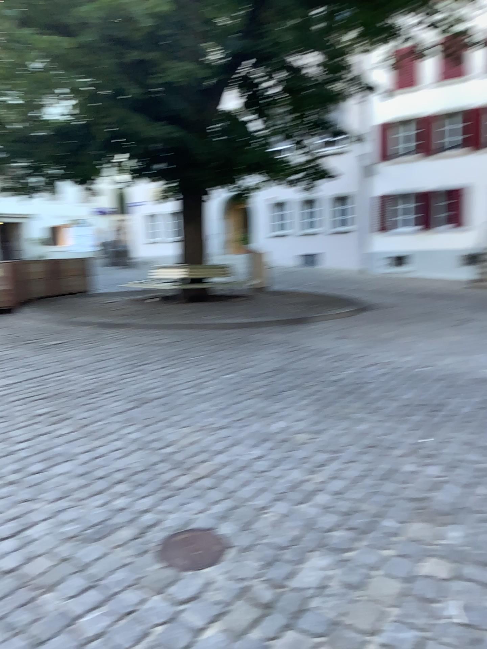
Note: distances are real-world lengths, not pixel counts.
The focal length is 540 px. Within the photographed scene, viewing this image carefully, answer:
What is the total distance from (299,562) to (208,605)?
0.45m

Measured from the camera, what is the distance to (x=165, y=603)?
195cm

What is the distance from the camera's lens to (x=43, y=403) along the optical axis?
4.38m

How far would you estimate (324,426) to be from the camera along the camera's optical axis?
3.79m

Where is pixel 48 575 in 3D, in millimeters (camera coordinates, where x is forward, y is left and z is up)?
(2143, 775, -1030)

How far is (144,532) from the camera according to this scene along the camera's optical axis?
2.45 metres

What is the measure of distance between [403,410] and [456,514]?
1.60 meters

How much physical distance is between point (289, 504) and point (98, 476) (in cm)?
110

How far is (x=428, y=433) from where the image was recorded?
3584 mm

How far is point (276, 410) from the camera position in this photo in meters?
4.14

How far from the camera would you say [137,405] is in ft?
14.1

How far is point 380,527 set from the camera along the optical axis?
2441 millimetres

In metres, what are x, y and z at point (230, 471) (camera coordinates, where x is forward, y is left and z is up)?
(3.07, 0.07, -0.88)

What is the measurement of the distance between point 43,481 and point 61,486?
0.44ft

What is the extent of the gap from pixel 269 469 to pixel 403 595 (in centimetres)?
120

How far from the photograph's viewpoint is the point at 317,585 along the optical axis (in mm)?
2057

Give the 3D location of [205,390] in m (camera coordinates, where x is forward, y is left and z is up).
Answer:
(4.67, 0.32, -0.64)
